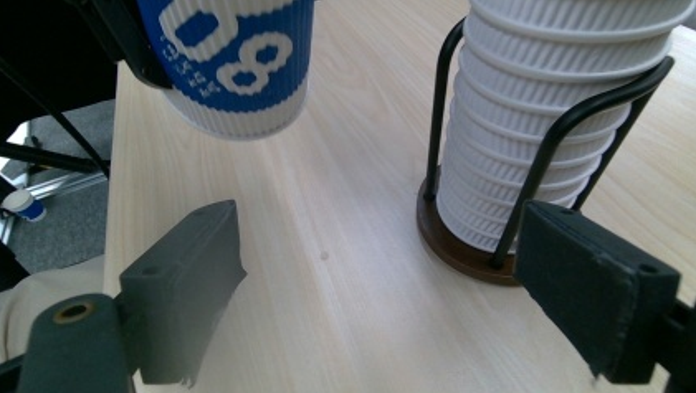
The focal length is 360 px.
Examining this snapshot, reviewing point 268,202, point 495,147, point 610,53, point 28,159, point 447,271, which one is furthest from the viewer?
point 28,159

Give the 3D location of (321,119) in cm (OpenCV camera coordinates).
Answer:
(-2.5, -7.3, 34.3)

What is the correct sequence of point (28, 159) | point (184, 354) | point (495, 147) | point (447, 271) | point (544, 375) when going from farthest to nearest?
point (28, 159) > point (447, 271) > point (544, 375) > point (495, 147) > point (184, 354)

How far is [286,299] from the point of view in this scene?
0.23m

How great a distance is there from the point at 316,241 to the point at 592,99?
7.13 inches

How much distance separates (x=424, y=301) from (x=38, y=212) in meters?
1.53

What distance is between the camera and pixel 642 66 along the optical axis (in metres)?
0.13

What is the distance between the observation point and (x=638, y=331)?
2.57 inches

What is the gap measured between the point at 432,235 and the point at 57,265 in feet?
4.34

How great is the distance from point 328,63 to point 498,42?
29.6cm

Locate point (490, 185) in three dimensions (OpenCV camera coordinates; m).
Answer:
(0.073, -0.006, 0.185)

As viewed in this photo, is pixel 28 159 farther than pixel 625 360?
Yes

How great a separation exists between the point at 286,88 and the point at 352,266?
13.1 cm

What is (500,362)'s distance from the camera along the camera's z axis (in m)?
0.19

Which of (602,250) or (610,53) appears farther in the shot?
(610,53)

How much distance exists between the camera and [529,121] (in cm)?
14.8

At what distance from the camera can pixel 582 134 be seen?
150 millimetres

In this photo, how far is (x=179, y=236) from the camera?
77 millimetres

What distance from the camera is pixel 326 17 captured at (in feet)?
1.58

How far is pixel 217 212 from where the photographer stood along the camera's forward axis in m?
0.09

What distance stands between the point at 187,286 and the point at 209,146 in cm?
29.2

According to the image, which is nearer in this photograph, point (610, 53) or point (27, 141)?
point (610, 53)

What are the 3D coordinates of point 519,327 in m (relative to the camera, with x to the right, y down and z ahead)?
(0.098, 0.075, 0.205)
